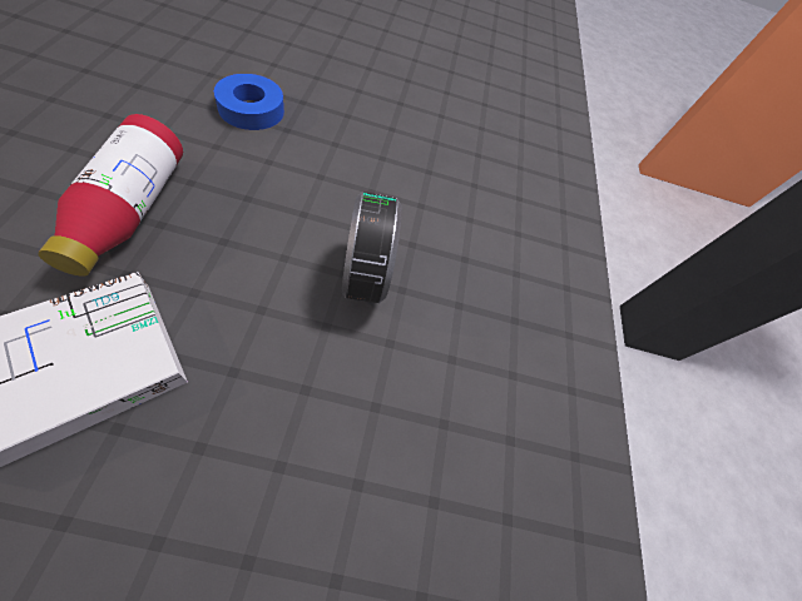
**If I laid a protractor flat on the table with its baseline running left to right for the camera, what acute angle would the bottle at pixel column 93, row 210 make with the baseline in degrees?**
83 deg.

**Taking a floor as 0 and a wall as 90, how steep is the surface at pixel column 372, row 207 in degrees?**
7 deg.

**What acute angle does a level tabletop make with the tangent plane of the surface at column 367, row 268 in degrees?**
57 deg.

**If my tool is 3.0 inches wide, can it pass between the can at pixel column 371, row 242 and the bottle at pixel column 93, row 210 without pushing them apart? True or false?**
True.

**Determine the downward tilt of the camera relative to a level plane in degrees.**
58 deg.

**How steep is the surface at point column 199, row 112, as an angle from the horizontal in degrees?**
0 deg.

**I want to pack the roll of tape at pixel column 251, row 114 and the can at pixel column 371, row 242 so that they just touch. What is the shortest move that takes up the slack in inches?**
6.7 inches.

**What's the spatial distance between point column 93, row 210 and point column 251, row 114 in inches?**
7.3 inches.

